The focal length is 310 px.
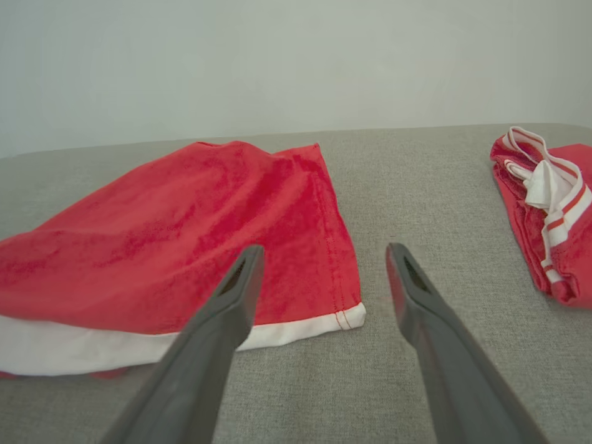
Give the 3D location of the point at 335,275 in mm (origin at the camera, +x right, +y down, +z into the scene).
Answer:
(26, 35, 196)

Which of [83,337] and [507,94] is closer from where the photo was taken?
[83,337]

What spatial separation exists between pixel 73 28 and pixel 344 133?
559mm

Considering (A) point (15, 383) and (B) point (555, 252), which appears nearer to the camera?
(B) point (555, 252)

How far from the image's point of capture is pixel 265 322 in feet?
0.615

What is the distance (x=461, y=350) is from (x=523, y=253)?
187 millimetres

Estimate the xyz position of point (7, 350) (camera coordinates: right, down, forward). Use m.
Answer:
(-0.163, 0.073, 0.180)

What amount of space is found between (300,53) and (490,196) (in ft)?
1.458

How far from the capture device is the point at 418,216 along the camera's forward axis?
0.814ft

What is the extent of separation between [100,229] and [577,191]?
0.322 m

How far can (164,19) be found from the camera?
0.578 m

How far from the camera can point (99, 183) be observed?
38.8 cm

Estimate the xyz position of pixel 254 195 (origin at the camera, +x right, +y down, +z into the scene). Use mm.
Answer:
(-29, -19, 229)

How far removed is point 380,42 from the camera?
527 mm

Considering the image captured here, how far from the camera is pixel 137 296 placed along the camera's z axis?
6.98 inches

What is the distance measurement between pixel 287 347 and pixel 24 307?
14.9 cm

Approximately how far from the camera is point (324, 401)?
15.7 cm

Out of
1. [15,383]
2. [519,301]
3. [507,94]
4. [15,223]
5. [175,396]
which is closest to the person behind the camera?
[175,396]

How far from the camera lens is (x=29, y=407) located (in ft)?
0.626

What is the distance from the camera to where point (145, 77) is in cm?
64.6

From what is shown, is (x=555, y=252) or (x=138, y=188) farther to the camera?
(x=138, y=188)

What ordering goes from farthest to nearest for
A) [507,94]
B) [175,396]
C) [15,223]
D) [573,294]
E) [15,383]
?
[507,94] → [15,223] → [15,383] → [573,294] → [175,396]

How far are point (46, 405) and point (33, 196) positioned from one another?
288mm
